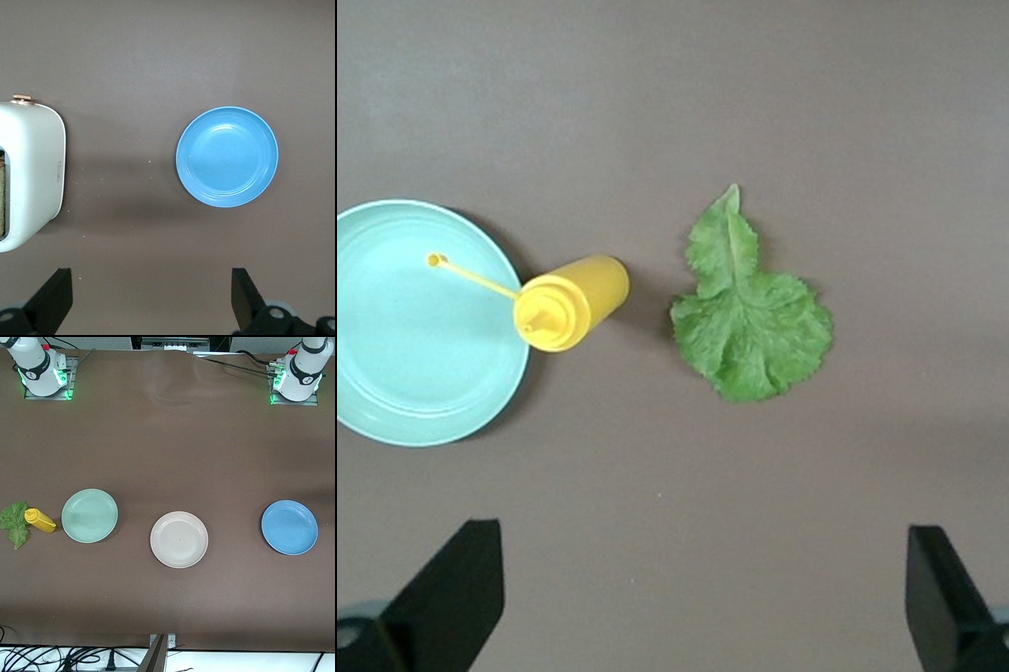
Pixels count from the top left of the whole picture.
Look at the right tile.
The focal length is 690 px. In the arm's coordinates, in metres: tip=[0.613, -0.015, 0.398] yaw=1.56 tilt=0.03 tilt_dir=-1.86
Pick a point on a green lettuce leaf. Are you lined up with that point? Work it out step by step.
Green lettuce leaf: at (748, 319)
Spot straight below the gripper: (752, 311)
Gap right in the image ≈ -0.003 m
Gap up in the image ≈ -0.006 m
Image right, in the arm's axes = (cos(yaw), sin(yaw)) = (cos(1.56), sin(1.56)) = (0.011, 1.000)
Image up, in the arm's axes = (-sin(yaw), cos(yaw)) = (-1.000, 0.011)
Move = gap right * image right + gap up * image up = -0.003 * (0.011, 1.000) + (-0.006) * (-1.000, 0.011) = (0.006, -0.003) m
Target = tip + move = (0.613, -0.015) + (0.006, -0.003) = (0.619, -0.018) m
Length of the move = sqrt(0.006^2 + (-0.003)^2) = 0.007 m
Lined up (within 0.02 m)? 0.007 < 0.02, so yes
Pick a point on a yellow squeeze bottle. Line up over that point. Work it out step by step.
Yellow squeeze bottle: at (575, 302)
Spot straight below the gripper: (752, 311)
Gap right in the image ≈ -0.102 m
Gap up in the image ≈ 0.025 m
Image right, in the arm's axes = (cos(yaw), sin(yaw)) = (cos(1.56), sin(1.56)) = (0.011, 1.000)
Image up, in the arm's axes = (-sin(yaw), cos(yaw)) = (-1.000, 0.011)
Move = gap right * image right + gap up * image up = -0.102 * (0.011, 1.000) + 0.025 * (-1.000, 0.011) = (-0.026, -0.102) m
Target = tip + move = (0.613, -0.015) + (-0.026, -0.102) = (0.587, -0.117) m
Length of the move = sqrt((-0.026)^2 + (-0.102)^2) = 0.105 m
Lined up already (within 0.02 m)? 0.105 >= 0.02, so no
